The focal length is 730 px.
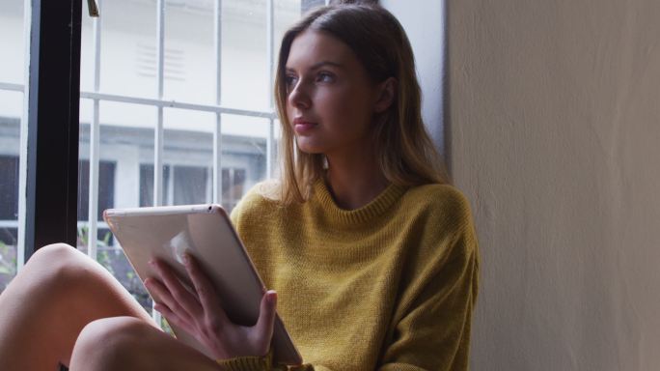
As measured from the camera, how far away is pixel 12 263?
1.23 m

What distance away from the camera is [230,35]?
1.54 metres

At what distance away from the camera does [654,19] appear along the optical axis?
1649mm

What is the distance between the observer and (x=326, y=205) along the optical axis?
127cm

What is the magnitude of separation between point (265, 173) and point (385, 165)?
42cm

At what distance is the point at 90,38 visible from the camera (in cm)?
135

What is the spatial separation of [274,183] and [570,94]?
667mm

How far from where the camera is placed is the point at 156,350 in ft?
2.89

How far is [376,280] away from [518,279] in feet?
1.39

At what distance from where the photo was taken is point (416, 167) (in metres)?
1.25

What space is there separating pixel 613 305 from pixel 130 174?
1041 millimetres

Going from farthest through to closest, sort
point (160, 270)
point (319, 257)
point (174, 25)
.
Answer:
point (174, 25), point (319, 257), point (160, 270)

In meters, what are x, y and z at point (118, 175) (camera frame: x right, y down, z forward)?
(-0.40, -0.02, 1.39)

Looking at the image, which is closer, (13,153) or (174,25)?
(13,153)

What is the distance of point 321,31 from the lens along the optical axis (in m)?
1.26

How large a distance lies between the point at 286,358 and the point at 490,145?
64 cm

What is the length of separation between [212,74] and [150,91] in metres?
0.15

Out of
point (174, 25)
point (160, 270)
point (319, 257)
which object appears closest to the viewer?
point (160, 270)

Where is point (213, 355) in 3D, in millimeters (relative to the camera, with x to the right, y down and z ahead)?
(-165, 240, 1033)

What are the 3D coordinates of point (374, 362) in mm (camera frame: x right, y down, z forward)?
(67, 264, 1085)

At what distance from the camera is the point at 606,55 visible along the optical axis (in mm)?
1584

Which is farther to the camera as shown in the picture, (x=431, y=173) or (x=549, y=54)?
(x=549, y=54)

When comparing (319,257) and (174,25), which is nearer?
(319,257)
